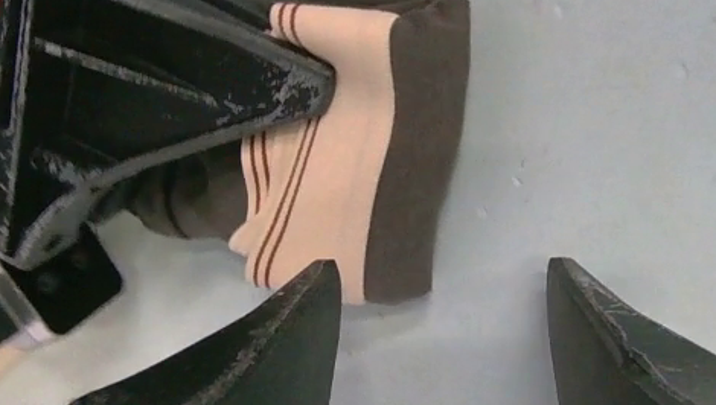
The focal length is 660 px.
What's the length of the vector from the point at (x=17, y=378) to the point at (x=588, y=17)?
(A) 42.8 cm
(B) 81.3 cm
A
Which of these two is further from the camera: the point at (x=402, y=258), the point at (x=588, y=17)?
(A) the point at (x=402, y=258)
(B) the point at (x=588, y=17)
A
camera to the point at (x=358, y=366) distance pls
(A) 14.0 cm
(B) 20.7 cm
B
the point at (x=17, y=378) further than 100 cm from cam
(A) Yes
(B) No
B
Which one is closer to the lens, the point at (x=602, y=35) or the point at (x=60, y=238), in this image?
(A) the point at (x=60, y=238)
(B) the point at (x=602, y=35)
B
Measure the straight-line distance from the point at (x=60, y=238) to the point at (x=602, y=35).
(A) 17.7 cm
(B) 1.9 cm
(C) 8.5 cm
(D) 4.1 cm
A
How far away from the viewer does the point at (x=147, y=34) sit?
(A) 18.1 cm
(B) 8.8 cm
A
